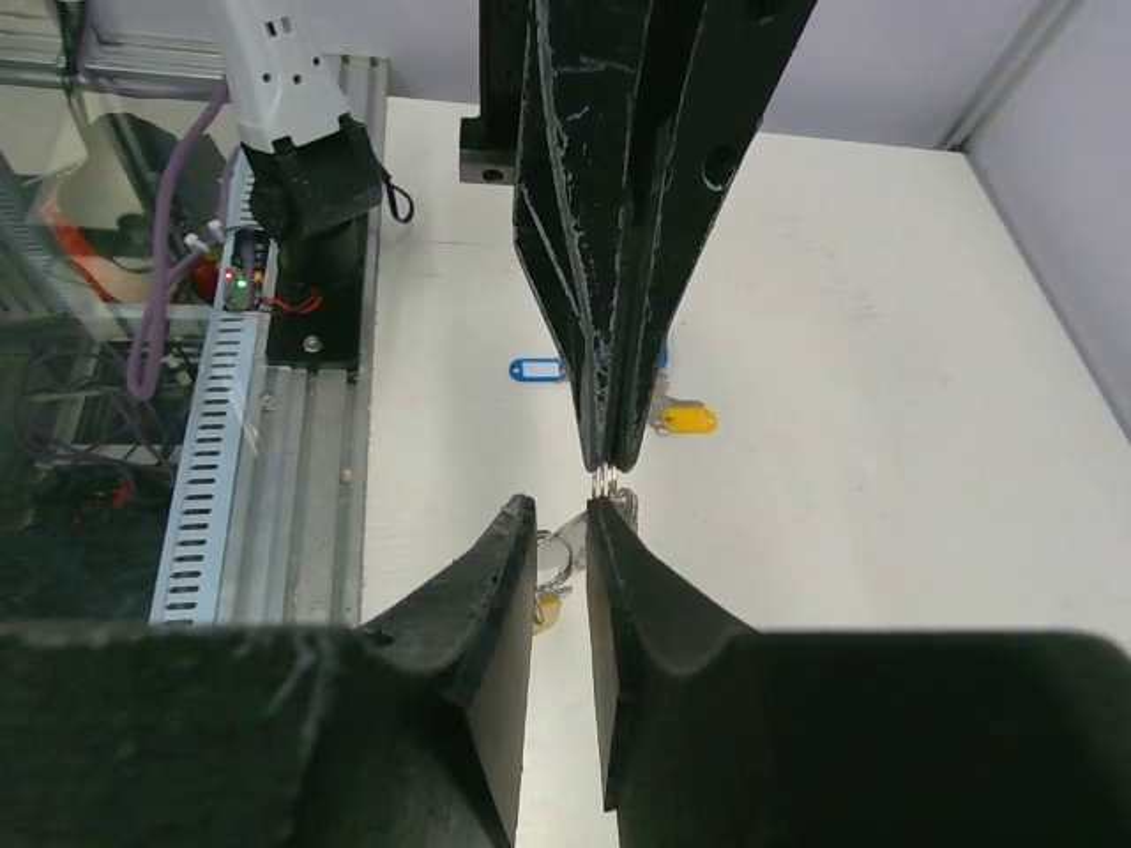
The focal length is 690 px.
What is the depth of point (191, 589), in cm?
44.0
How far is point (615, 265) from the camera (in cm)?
15.6
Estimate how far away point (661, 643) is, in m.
0.073
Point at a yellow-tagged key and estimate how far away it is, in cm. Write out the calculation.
Position in the image: (681, 419)
Endpoints: (663, 420), (716, 420)
Span in pixels = 716 - 663 = 53 px
Real span ~ 4.5 cm
Depth = focal length * real span / span in pixels = 690 * 4.5 / 53 = 58.6 cm
